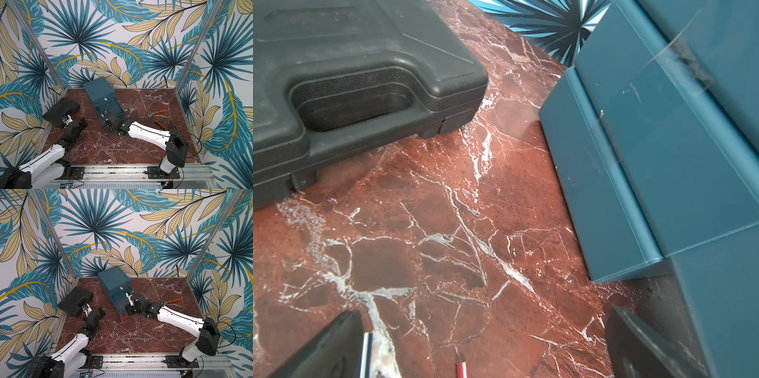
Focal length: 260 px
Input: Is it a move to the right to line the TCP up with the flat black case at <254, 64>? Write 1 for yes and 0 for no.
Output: 0
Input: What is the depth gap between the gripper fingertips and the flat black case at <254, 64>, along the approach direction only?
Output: 10.6 centimetres in the pointing direction.
